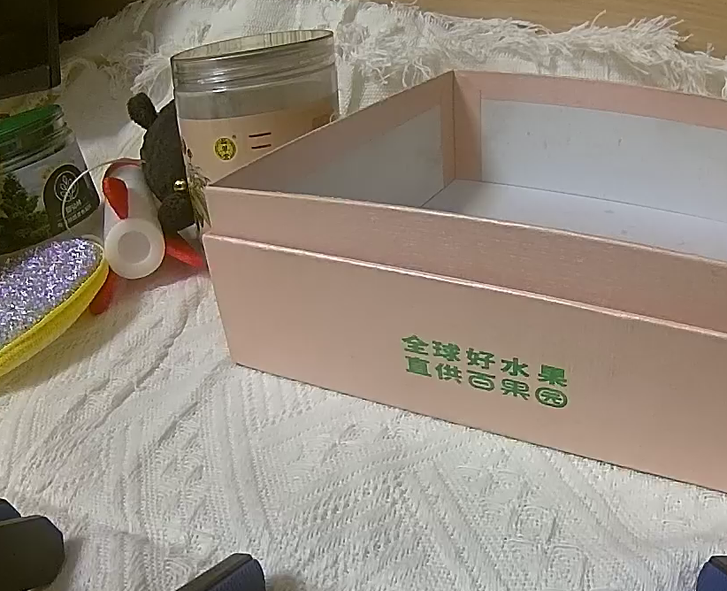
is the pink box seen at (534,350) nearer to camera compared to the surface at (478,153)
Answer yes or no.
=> Yes.
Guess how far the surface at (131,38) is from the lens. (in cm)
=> 49 cm.
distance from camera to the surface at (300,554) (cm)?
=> 16 cm.
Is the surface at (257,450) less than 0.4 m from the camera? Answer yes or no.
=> Yes.
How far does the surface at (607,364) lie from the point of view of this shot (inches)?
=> 6 in.
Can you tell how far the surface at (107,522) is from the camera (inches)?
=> 7 in.
